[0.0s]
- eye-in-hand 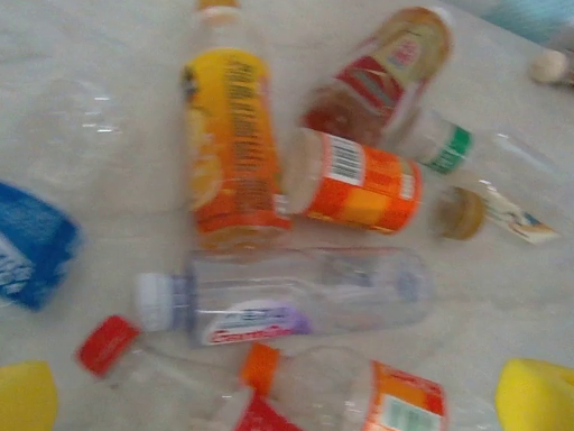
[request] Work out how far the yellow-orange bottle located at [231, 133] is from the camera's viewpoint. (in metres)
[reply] 0.263 metres.
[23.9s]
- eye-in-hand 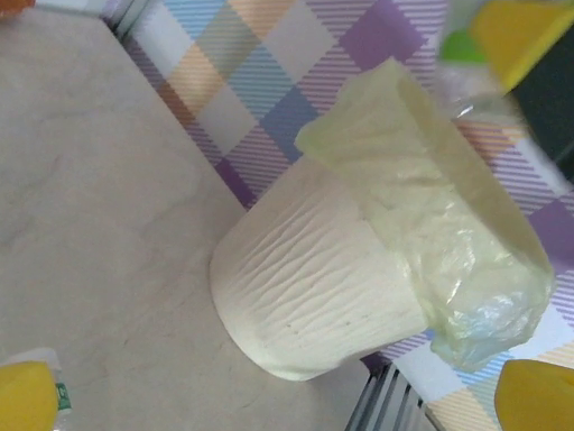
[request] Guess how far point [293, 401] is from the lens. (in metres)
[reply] 0.514 metres.
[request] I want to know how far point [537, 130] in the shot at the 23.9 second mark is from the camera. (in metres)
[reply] 0.173 metres.
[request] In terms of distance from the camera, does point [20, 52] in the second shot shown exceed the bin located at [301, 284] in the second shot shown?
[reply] Yep.
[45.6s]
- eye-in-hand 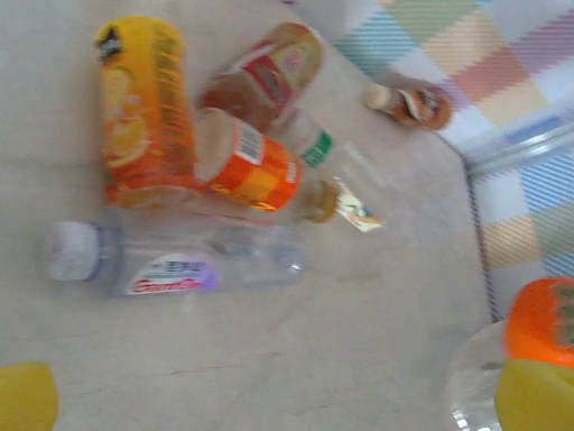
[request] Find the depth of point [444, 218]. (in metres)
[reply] 0.700 metres.
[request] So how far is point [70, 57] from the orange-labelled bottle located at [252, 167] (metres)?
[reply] 0.151 metres.
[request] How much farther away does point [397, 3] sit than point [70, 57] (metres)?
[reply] 0.257 metres.
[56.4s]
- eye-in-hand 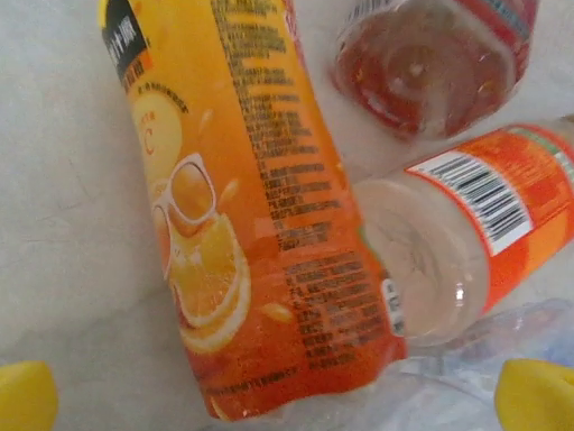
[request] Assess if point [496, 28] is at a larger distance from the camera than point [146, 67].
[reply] Yep.
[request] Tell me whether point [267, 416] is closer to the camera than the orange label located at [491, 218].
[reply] Yep.
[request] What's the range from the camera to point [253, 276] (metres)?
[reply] 0.100 metres.
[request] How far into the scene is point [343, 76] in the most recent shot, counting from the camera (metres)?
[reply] 0.194 metres.
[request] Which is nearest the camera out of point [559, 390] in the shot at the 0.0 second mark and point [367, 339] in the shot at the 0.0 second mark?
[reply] Point [559, 390] in the shot at the 0.0 second mark.
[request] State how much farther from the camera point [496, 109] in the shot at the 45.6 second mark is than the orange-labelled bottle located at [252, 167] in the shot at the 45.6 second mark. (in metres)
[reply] 0.425 metres.
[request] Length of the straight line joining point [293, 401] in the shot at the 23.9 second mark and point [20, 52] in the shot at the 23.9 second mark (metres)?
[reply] 0.540 metres.
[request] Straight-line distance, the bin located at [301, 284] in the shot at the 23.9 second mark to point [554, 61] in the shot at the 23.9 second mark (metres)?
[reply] 0.312 metres.
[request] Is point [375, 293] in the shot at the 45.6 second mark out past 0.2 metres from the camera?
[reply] Yep.
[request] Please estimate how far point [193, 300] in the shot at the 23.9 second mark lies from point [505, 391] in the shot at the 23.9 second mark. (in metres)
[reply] 0.436 metres.
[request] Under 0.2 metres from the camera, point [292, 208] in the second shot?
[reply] Nope.
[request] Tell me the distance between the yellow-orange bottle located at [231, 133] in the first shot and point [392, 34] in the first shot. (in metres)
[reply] 0.167 metres.
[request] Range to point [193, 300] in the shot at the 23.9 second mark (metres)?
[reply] 0.497 metres.
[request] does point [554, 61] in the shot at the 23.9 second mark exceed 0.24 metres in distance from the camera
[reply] Nope.
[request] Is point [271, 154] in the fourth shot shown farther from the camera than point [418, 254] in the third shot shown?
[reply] Nope.
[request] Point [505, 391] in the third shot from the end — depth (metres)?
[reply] 0.093 metres.
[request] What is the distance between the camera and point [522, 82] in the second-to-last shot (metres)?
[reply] 0.692 metres.
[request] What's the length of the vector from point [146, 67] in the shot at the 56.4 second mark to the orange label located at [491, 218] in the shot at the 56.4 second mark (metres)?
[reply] 0.107 metres.
